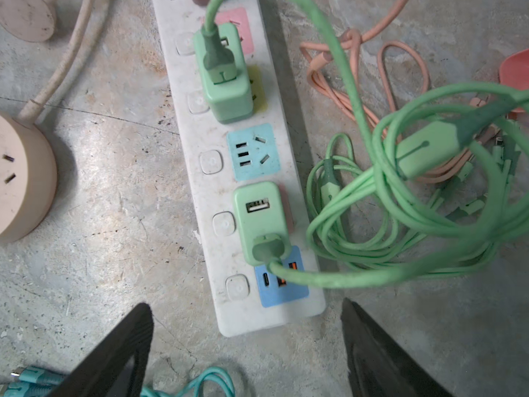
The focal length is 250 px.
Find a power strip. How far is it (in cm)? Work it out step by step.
Position in the image: (238, 154)
Edges: (183, 147), (286, 126)
Size in pixels = √((286 − 183)² + (147 − 126)²) = 105 px
Real size ≈ 7.6 cm
Depth = focal length × real size ÷ size in pixels = 250 × 7.6 ÷ 105 = 18.1 cm
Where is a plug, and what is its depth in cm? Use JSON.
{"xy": [221, 60], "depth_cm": 11.1}
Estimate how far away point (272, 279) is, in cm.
17.3
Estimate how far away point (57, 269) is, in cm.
20.0
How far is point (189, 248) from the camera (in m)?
0.203
